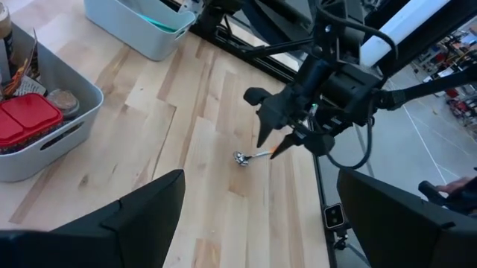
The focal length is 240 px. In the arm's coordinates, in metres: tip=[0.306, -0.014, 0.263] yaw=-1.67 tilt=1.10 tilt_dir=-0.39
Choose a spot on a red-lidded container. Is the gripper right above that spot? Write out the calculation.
Red-lidded container: at (30, 117)
Going straight down, the gripper lands: below the picture
Offset right in the picture ≈ -0.159 m
Offset up in the picture ≈ 0.119 m
Picture right, in the arm's axes = (cos(yaw), sin(yaw)) = (cos(-1.67), sin(-1.67)) = (-0.099, -0.995)
Picture up, in the arm's axes = (-sin(yaw), cos(yaw)) = (0.995, -0.099)
Move = offset right * picture right + offset up * picture up = -0.159 * (-0.099, -0.995) + 0.119 * (0.995, -0.099) = (0.134, 0.146) m
Goal = tip + move = (0.306, -0.014) + (0.134, 0.146) = (0.440, 0.132) m
Length of the move = sqrt(0.134^2 + 0.146^2) = 0.198 m
Lined up (within 0.02 m)? 0.198 >= 0.02, so no
